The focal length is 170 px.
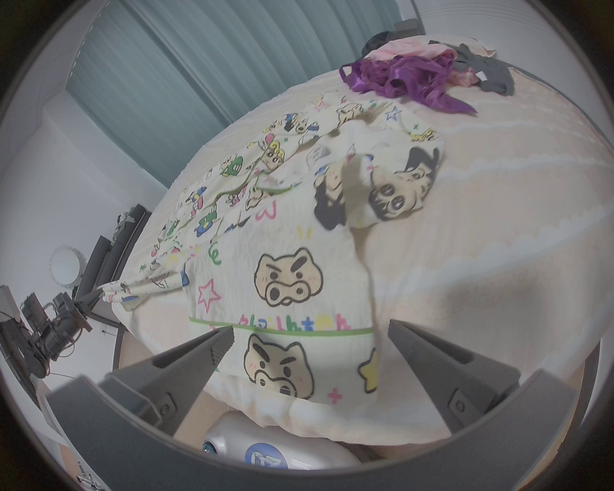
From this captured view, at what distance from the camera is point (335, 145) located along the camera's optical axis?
0.621ft

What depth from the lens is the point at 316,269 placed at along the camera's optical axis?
3.91 inches

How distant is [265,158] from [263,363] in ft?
0.823

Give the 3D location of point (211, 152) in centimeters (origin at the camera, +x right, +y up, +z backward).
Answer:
(-45.5, 44.4, -66.4)

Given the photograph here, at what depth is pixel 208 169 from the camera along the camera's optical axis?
478 millimetres

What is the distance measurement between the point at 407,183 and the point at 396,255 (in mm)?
50

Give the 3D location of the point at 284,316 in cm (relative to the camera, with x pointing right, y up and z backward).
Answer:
(-1.2, -4.0, -9.0)

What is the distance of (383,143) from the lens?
152 mm

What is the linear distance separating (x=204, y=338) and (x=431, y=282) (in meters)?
0.125

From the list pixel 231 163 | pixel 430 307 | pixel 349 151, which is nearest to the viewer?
pixel 430 307

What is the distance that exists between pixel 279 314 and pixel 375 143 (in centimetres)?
19.2

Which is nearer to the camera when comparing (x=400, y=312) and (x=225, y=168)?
(x=400, y=312)

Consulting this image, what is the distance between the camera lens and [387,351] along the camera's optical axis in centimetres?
7.4

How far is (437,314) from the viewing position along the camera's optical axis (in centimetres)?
7.0

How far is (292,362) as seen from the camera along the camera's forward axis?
0.077 meters

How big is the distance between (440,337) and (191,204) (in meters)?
0.426

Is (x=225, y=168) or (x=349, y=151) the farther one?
(x=225, y=168)

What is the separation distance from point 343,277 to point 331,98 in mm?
307

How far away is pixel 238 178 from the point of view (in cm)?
25.6

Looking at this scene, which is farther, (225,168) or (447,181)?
(225,168)

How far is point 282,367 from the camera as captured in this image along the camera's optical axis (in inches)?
3.06

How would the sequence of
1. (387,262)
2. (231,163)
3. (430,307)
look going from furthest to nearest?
(231,163) → (387,262) → (430,307)

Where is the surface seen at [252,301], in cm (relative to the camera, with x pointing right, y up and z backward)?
(-3.6, -3.8, -10.5)
